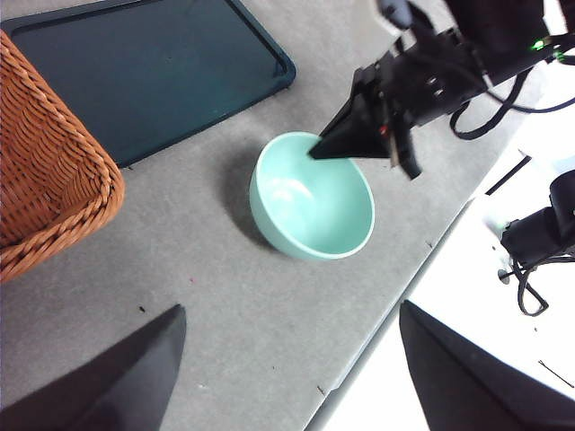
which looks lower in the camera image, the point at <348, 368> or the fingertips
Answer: In the camera image, the point at <348, 368> appears lower than the fingertips.
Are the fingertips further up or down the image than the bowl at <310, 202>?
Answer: In the image, the fingertips appear further down.
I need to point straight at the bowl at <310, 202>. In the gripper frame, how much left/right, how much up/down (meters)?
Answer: In the gripper's frame, pointing the fingers straight at the bowl at <310, 202> calls for a shift of 0.015 m to the right and 0.061 m down.
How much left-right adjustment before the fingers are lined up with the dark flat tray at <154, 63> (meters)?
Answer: Just about 0.139 m to the left.
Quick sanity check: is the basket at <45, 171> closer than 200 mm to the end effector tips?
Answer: no
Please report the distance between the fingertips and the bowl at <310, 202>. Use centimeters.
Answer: The fingertips are 29.6 cm from the bowl at <310, 202>.
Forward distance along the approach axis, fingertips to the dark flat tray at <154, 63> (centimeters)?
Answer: The dark flat tray at <154, 63> is 32.7 cm ahead.
